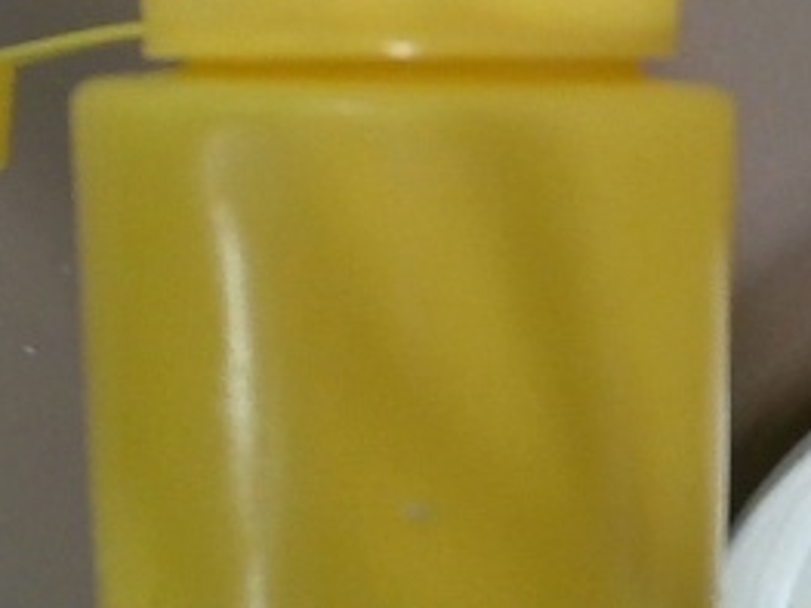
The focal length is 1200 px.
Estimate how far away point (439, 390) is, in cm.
7.6
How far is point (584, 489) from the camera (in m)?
0.081
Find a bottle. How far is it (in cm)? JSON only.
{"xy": [402, 223], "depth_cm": 7.4}
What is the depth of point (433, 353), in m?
0.076
